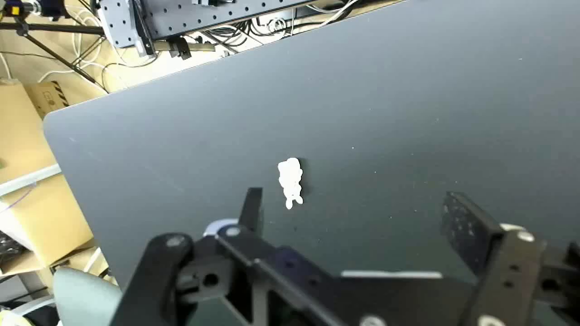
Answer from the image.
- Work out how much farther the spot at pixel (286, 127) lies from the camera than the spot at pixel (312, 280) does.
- Approx. 20.7 in.
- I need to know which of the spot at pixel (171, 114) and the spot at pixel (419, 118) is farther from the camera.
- The spot at pixel (171, 114).
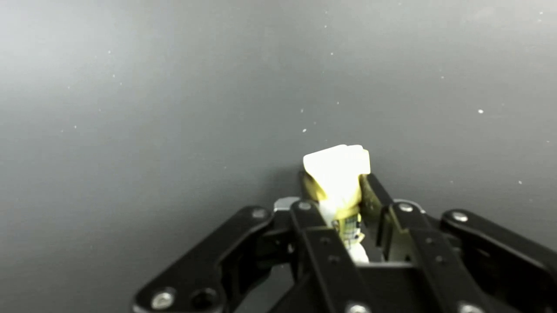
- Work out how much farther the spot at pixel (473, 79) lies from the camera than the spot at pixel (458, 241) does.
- Approx. 3.9 in.
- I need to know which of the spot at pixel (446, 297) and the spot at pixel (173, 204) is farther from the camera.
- The spot at pixel (173, 204).
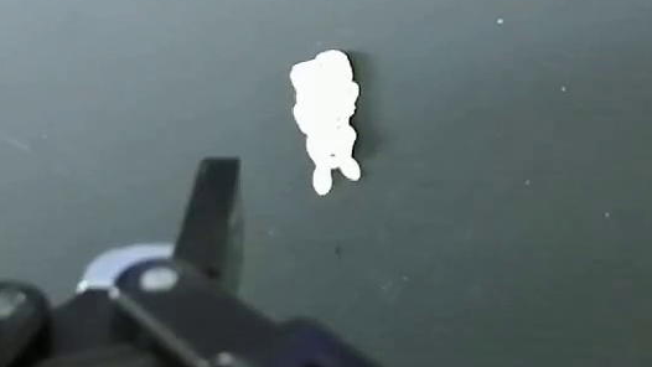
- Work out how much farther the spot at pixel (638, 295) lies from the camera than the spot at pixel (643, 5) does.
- Approx. 3.5 in.
